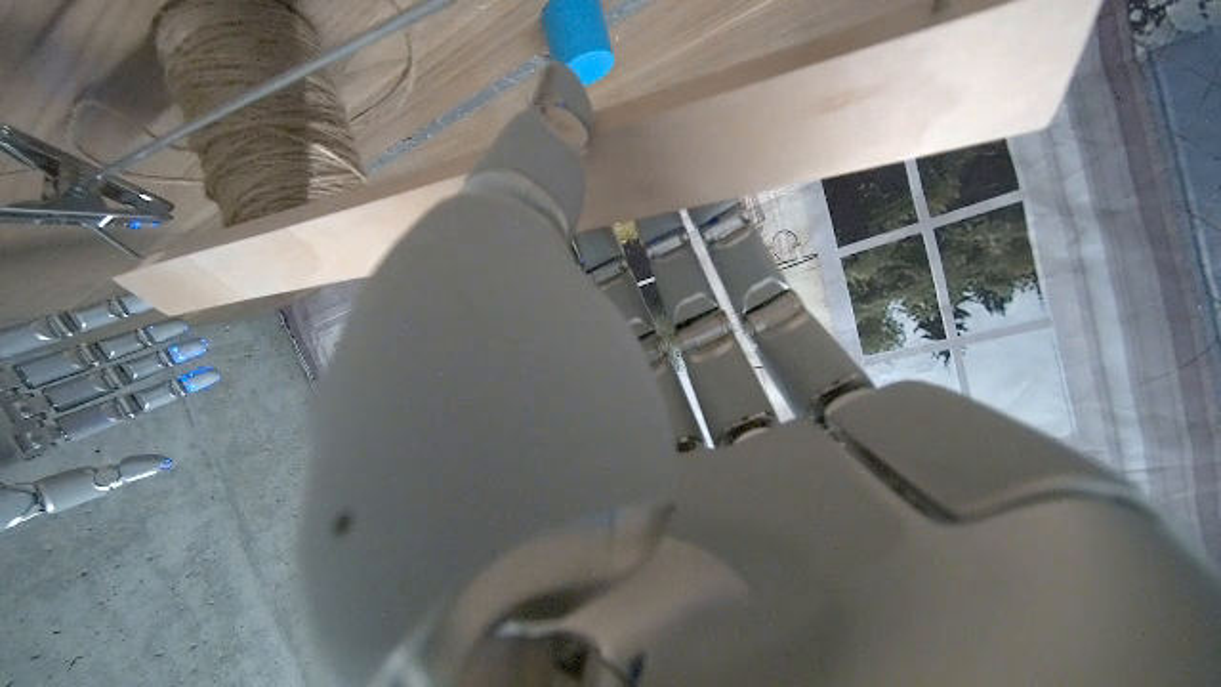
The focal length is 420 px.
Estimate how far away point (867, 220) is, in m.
0.480
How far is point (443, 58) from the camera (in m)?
0.279
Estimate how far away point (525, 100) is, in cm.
36.9
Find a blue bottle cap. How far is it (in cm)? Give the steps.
Location: (579, 39)
Opposite edges: (548, 47), (607, 36)
Size in pixels = √((607 − 548)² + (47 − 36)²) = 60 px
Physical size ≈ 3.9 cm
Distance from the camera = focal length × physical size ÷ size in pixels = 420 × 3.9 ÷ 60 = 27.3 cm
